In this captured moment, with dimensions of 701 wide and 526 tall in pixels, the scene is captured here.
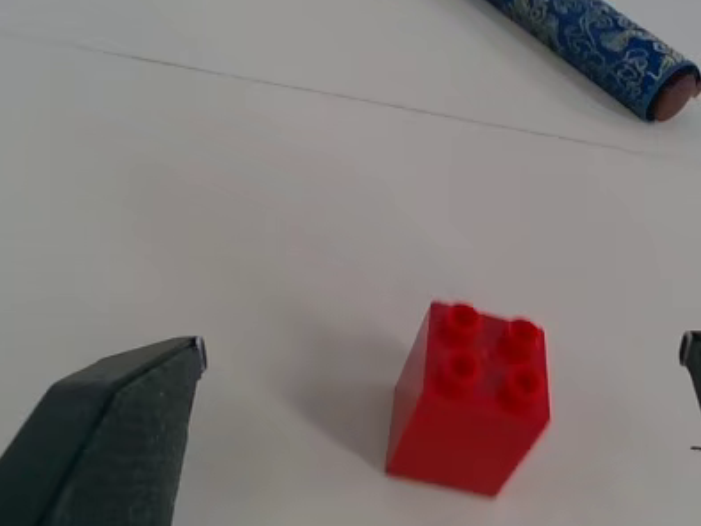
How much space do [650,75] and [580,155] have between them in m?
0.08

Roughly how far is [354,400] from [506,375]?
2.00 inches

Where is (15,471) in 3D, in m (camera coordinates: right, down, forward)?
(-0.030, 0.019, 0.064)

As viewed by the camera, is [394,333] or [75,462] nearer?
[75,462]

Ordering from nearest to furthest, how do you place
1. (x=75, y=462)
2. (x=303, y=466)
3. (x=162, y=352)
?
(x=75, y=462) → (x=162, y=352) → (x=303, y=466)

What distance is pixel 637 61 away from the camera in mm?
381

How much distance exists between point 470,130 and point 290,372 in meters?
0.18

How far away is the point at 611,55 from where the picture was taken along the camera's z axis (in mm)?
390

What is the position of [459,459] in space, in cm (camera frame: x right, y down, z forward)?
(2.9, 5.2, 18.1)

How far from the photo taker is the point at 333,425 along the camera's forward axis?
0.20 metres

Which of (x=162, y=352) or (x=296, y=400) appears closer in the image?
(x=162, y=352)

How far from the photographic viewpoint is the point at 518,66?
1.327 ft

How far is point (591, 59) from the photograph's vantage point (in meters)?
0.40

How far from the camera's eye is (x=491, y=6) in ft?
1.50

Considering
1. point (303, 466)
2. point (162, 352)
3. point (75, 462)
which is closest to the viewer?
point (75, 462)

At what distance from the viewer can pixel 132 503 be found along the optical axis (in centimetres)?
7.6

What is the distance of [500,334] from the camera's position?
0.19 m

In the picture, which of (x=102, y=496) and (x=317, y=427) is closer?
(x=102, y=496)

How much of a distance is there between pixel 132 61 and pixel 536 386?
231 mm

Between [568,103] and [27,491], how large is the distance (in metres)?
0.37

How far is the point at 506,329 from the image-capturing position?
18.5 centimetres

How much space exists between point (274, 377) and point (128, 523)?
0.13m

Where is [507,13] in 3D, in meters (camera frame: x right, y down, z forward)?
(0.099, -0.157, 0.442)
